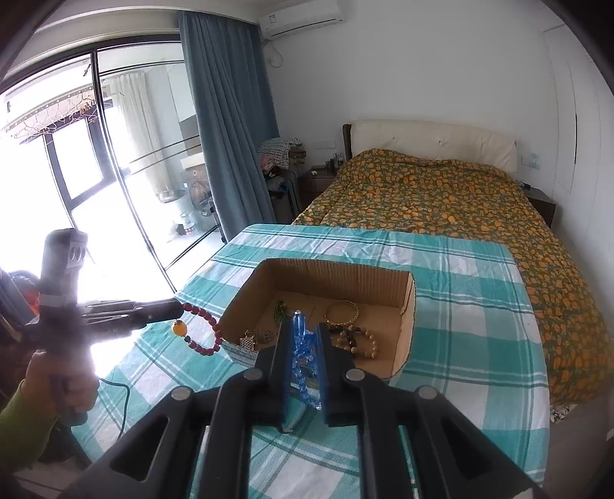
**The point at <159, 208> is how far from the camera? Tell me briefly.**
Close to 2.62 m.

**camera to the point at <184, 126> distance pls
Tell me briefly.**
2.22 m from the camera.

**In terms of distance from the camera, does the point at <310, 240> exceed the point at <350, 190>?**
nope

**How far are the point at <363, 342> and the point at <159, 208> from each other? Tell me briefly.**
Estimated: 3.11 m.

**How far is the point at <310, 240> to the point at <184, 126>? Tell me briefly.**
I'd say 2.65 m.

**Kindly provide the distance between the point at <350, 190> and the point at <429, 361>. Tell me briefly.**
My estimate is 1.59 m.

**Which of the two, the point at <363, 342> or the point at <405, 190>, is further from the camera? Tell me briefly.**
The point at <405, 190>, by depth.

